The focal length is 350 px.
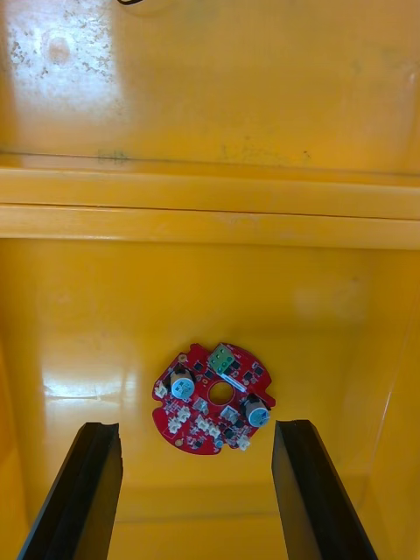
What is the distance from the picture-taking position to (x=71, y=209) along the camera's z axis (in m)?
0.151

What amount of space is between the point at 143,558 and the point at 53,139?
343 millimetres

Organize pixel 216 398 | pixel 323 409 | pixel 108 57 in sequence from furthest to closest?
1. pixel 323 409
2. pixel 216 398
3. pixel 108 57

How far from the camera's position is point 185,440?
0.846 feet

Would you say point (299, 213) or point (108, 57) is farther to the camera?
point (108, 57)

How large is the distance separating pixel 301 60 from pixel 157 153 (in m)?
0.099

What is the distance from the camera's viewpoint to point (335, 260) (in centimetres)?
23.9

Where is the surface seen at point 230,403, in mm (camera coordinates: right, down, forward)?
(22, 100, 260)

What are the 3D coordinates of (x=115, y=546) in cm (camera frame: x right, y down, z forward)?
(-7.6, 24.0, 29.7)

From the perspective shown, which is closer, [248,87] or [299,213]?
[299,213]

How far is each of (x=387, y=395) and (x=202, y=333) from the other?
0.547 ft

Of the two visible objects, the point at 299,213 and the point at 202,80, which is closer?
the point at 299,213

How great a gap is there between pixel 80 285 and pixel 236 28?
7.10 inches

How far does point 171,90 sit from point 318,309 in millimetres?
175

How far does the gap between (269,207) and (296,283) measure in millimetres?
98

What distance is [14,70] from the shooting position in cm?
18.7

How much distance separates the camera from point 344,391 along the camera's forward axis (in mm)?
276

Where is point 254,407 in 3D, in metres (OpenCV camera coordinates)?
(0.038, 0.099, 0.251)

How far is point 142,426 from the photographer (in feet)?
0.887

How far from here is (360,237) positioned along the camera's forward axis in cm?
16.6

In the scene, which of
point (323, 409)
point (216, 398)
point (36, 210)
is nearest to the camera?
point (36, 210)

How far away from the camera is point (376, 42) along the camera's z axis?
19.7 cm

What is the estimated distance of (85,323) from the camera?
0.238 m
